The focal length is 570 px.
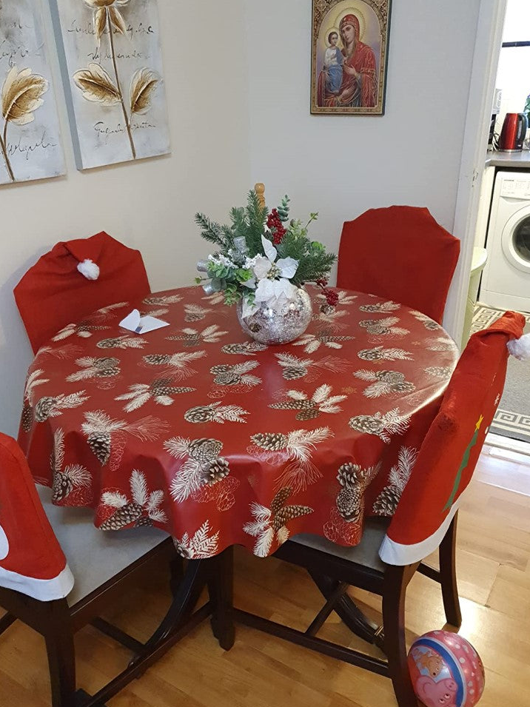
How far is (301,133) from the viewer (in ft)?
9.07

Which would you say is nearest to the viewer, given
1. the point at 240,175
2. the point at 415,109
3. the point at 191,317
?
the point at 191,317

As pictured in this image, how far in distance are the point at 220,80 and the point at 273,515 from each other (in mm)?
2191

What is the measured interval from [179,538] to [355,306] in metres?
1.01

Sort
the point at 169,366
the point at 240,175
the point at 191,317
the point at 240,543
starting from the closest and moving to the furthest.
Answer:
the point at 240,543 → the point at 169,366 → the point at 191,317 → the point at 240,175

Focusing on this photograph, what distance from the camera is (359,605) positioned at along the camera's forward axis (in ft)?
5.78

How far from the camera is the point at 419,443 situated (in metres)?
1.26

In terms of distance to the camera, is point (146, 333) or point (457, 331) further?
point (457, 331)

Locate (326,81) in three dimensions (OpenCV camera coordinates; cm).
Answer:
(28, -123, 257)

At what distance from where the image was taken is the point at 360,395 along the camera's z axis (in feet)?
4.32

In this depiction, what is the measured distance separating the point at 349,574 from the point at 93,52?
1863 millimetres

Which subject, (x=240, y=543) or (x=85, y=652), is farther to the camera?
(x=85, y=652)

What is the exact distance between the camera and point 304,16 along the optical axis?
8.36ft

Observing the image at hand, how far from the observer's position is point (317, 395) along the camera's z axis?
1.32 m

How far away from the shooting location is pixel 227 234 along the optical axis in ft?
4.94

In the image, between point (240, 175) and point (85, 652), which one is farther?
point (240, 175)

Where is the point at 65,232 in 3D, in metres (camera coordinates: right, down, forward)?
(-0.73, -0.44, 2.10)

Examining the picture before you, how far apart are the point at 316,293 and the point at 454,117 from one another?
1021 mm

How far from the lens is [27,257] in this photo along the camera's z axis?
198 centimetres

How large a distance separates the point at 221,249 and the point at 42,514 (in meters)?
0.83

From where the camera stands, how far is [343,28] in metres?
2.44

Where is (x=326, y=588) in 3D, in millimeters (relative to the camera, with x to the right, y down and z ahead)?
(178, 682, 1670)

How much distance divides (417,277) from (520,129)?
100 inches
